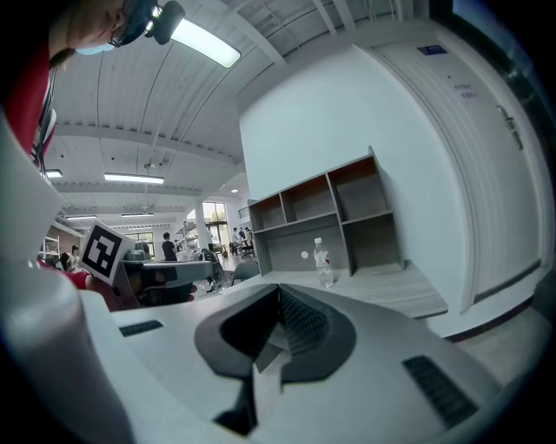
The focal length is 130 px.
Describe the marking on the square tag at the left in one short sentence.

It has a blocky black and white pattern like a fiducial marker.

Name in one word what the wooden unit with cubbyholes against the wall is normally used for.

Storage

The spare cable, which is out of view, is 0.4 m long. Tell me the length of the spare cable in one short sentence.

The spare cable is 0.4 m long.

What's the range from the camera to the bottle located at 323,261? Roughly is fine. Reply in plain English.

In camera coordinates, the bottle located at 323,261 has a depth of 0.53m.

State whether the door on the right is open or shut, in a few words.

It is shut.

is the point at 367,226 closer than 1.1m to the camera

Yes

